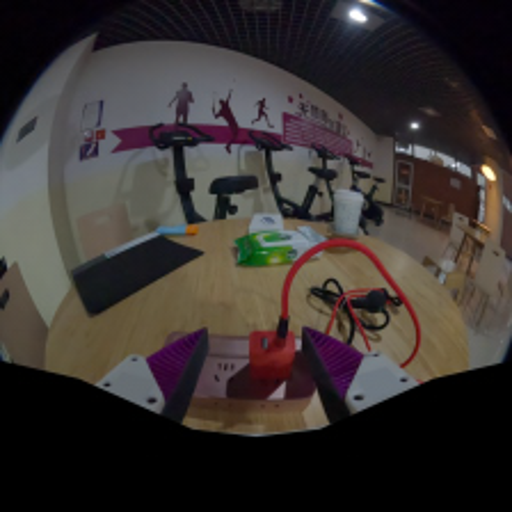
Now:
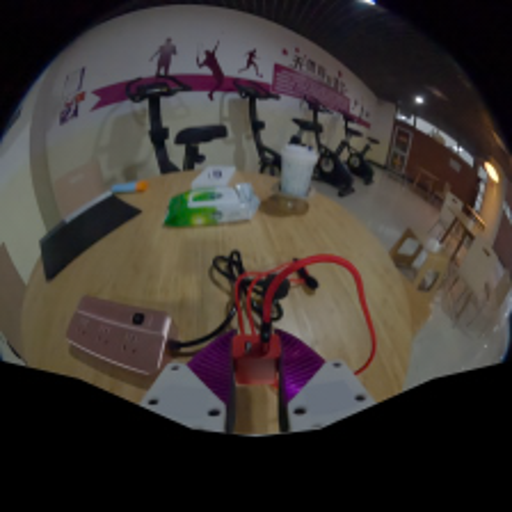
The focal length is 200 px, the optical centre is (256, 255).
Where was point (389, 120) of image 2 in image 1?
[389, 155]
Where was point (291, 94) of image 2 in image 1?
[300, 144]
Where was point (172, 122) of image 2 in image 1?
[195, 173]
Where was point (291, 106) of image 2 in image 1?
[301, 156]
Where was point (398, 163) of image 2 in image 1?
[404, 197]
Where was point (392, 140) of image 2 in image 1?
[394, 176]
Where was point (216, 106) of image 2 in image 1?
[233, 159]
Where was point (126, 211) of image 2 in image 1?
[185, 251]
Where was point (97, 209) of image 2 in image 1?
[146, 247]
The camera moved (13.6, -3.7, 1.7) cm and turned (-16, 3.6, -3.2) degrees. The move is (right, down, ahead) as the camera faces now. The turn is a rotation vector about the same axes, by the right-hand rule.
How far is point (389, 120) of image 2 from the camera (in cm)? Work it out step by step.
Same point in image 1: (389, 155)
Lens distortion: too large to triangulate
Depth by eye: about 429.6 cm
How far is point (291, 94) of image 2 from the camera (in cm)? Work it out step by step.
Same point in image 1: (300, 144)
Lens distortion: too large to triangulate
Depth by eye: about 217.8 cm
